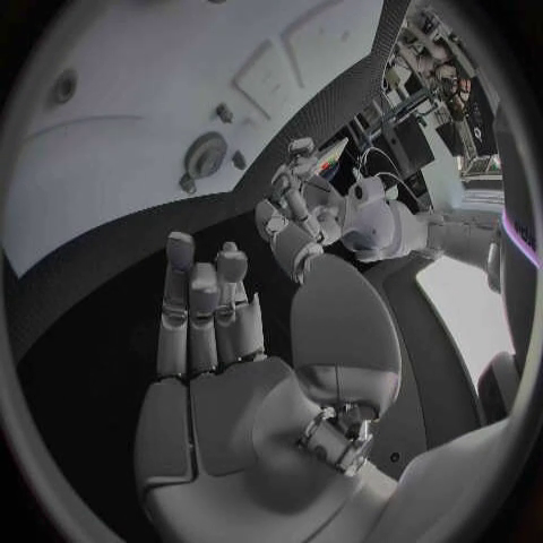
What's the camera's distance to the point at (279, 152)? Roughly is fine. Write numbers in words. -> Three hundred forty-five millimetres
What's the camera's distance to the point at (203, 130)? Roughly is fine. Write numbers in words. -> One hundred thirty-five millimetres
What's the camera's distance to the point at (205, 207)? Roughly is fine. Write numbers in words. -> Three hundred fourteen millimetres
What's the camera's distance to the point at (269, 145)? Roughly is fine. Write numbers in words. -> Two hundred eighty-four millimetres
